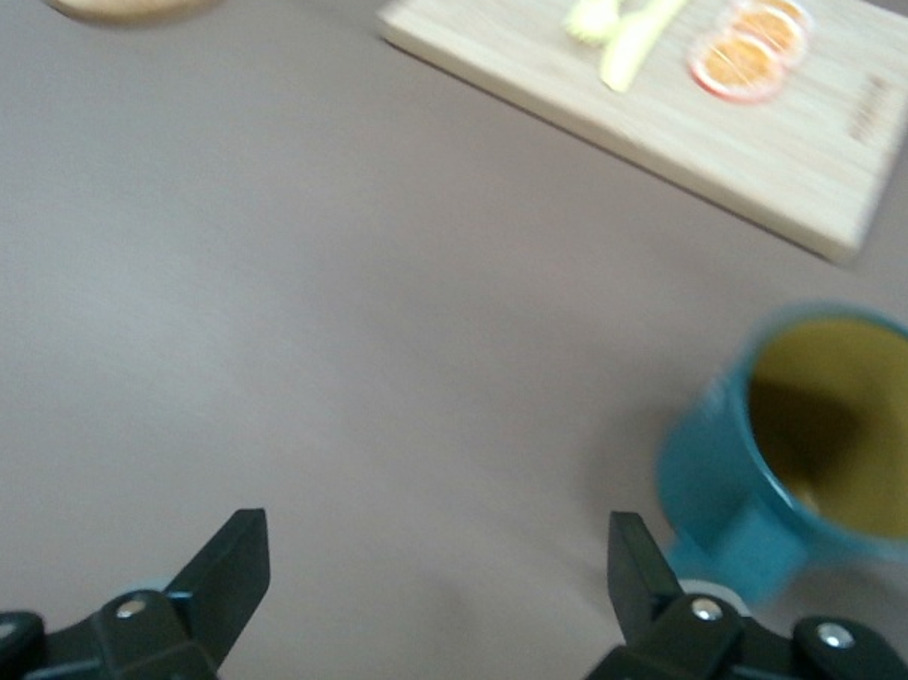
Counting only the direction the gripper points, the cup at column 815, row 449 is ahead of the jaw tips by 9.2 cm.
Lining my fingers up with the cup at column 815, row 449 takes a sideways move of 16.1 cm right.
